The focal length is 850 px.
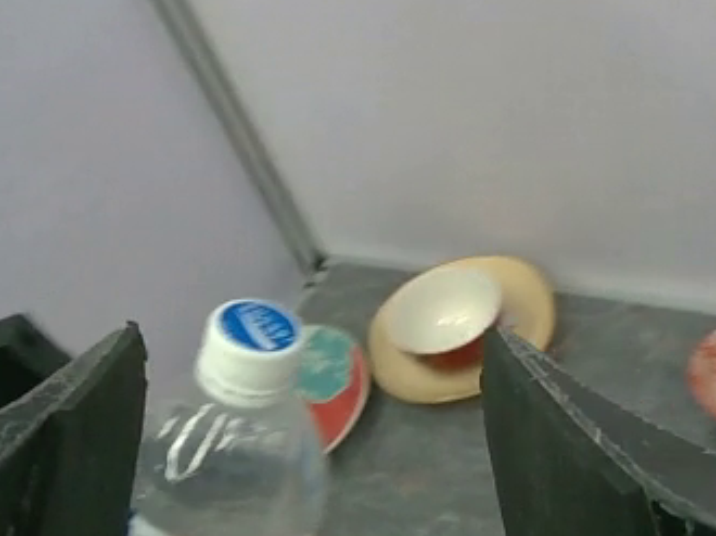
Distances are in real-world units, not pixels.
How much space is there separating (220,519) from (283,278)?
86.3 centimetres

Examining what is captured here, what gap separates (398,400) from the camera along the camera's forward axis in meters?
0.873

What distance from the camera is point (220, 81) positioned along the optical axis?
0.974 metres

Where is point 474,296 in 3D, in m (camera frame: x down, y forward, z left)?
(0.028, 0.860, -0.115)

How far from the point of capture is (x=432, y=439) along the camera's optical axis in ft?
2.686

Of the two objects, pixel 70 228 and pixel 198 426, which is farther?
pixel 70 228

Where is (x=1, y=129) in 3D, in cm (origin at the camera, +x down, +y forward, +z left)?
(-13.2, 78.8, 34.0)

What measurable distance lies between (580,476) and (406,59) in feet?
2.507

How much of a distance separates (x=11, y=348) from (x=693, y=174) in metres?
0.623

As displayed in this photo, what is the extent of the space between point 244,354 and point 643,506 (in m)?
0.181

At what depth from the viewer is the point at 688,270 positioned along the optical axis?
32.57 inches

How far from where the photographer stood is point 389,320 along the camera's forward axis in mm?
853

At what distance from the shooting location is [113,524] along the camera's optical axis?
128 mm

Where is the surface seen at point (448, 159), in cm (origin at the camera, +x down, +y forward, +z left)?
(-11.4, 89.4, -9.4)

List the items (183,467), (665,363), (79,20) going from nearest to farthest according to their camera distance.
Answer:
(183,467), (665,363), (79,20)

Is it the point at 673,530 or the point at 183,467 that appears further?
the point at 183,467

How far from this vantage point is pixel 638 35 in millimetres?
682

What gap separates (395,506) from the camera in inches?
30.63

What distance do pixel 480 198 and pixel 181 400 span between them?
670 mm

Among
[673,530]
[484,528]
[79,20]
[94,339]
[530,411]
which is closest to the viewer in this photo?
[673,530]

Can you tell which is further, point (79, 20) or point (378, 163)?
point (378, 163)

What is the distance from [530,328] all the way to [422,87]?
0.858ft

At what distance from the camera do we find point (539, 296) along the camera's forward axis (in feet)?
2.847
